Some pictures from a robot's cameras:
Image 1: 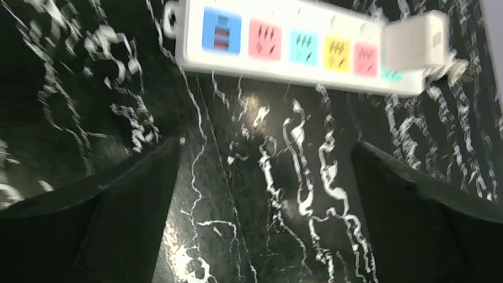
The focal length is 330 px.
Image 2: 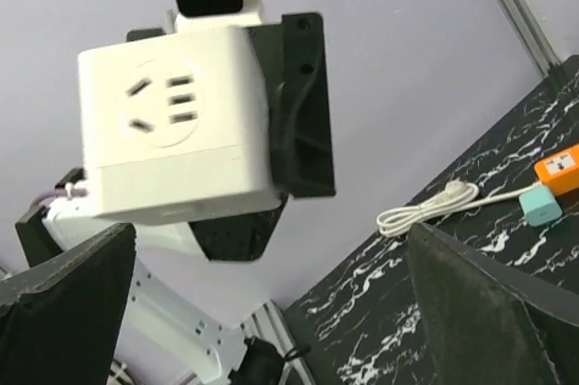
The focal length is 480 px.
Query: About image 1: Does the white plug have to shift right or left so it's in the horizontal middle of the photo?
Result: Left
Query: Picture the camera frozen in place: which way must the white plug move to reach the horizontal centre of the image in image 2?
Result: Right
